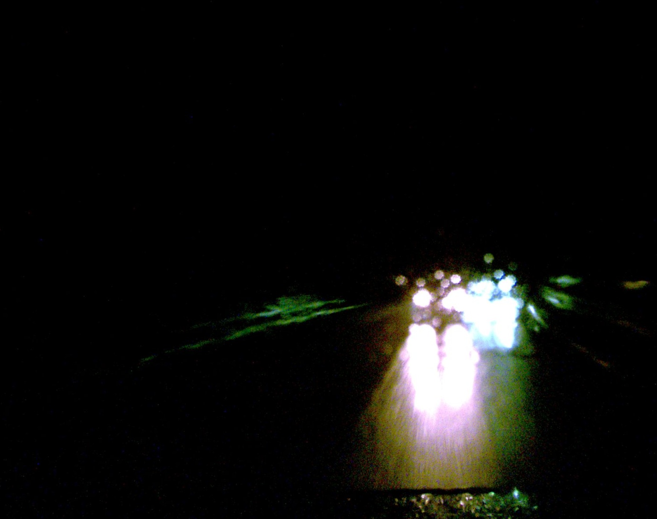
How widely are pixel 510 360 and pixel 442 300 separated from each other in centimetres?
713

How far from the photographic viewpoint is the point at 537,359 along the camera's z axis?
7.56 metres

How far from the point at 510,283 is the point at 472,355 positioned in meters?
20.4

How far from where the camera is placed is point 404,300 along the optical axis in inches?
1001

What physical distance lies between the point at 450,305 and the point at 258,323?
6.62 meters

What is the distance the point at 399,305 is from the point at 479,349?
12070mm

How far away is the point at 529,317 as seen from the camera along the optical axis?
13787 millimetres

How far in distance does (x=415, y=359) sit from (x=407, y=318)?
635 centimetres

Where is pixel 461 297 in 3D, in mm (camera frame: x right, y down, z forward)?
(4753, 1352, 14928)

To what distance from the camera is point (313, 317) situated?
1659cm

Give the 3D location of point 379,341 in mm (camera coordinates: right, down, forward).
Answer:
(1215, 1982, 10317)

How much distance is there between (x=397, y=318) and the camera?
15.3m

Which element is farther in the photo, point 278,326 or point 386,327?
point 278,326

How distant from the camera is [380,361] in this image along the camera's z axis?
804cm

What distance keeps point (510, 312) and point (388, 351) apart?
933cm

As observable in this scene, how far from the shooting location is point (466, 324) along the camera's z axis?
1339cm

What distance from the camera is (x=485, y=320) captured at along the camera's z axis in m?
14.0

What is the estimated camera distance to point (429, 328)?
12.9 m

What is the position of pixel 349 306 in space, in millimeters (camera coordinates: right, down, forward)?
(1001, 2243, 20558)
